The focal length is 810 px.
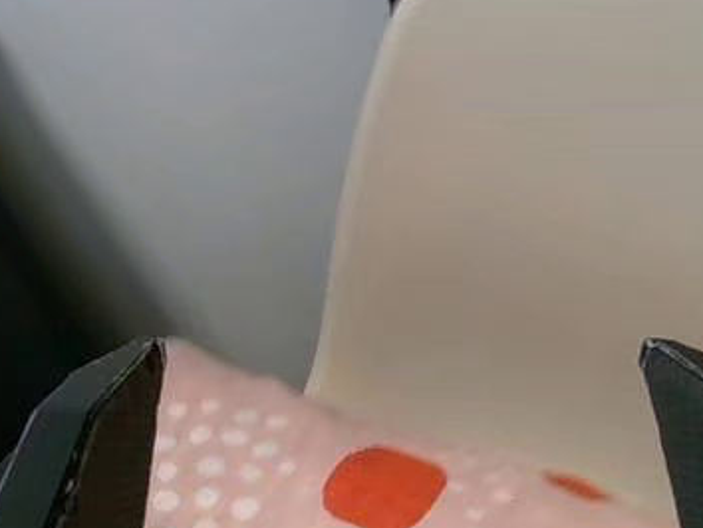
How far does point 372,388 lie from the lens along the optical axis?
518 millimetres

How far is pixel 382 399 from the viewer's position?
1.701ft

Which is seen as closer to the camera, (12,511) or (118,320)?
(12,511)

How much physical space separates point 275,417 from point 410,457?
9.5cm

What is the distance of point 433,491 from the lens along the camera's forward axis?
36.7cm

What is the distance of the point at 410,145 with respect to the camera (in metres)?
0.44

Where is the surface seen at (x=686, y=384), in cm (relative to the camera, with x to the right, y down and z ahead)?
(4.1, 1.5, 9.9)

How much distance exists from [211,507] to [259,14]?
0.35 m

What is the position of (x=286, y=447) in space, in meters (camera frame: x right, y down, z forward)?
(-0.035, 0.099, 0.432)

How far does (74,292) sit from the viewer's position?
92.8 cm

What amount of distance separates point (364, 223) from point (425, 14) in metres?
0.12

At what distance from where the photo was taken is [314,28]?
22.43 inches

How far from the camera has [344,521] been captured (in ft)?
1.21

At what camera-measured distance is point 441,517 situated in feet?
1.15

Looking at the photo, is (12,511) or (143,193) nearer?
(12,511)

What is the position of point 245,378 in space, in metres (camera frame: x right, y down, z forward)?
(-0.065, 0.070, 0.494)

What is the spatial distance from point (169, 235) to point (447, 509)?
21.65 inches

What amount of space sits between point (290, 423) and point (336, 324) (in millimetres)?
81

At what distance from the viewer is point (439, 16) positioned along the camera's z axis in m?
0.40

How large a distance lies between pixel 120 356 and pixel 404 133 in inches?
13.92
